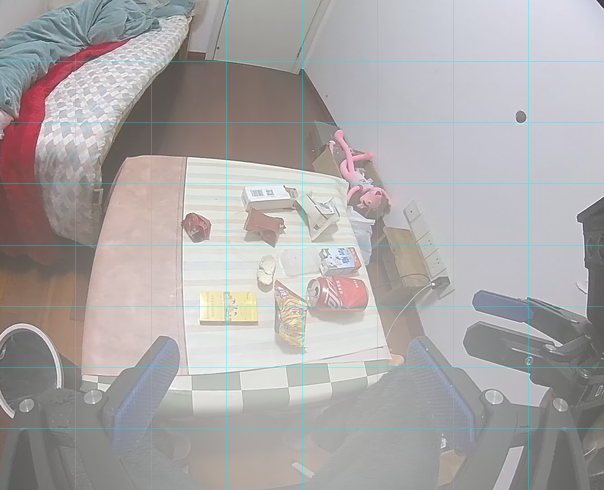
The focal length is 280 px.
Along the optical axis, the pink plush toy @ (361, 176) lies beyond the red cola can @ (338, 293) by 74.1 centimetres.
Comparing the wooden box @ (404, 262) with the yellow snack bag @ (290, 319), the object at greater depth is the wooden box.
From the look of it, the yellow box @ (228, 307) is 46.0 centimetres from the camera.
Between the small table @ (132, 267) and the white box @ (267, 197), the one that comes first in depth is the small table.
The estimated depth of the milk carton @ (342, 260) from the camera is 58.4 centimetres.
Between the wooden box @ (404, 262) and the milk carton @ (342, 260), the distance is 56.4 centimetres.
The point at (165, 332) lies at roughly 39.8 centimetres from the camera.
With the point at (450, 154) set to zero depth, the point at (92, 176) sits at -45.3 centimetres.
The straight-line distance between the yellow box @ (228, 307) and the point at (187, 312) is 7.4 centimetres.
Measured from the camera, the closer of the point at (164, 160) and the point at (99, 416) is the point at (99, 416).
